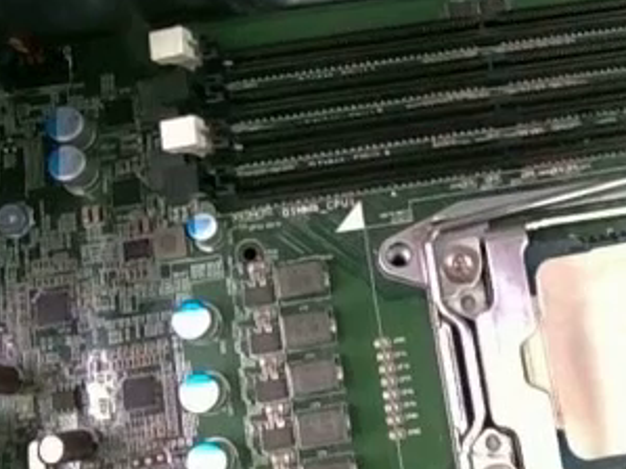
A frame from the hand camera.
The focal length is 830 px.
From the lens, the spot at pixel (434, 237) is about 7 in away.
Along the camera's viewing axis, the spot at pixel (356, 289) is 7 in out.
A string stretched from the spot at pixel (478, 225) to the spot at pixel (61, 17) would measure 4 in.
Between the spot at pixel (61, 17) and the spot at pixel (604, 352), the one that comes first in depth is the spot at pixel (604, 352).
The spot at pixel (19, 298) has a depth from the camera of 7 in.
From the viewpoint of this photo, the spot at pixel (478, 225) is 7 in away.
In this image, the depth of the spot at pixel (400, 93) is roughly 7 in.
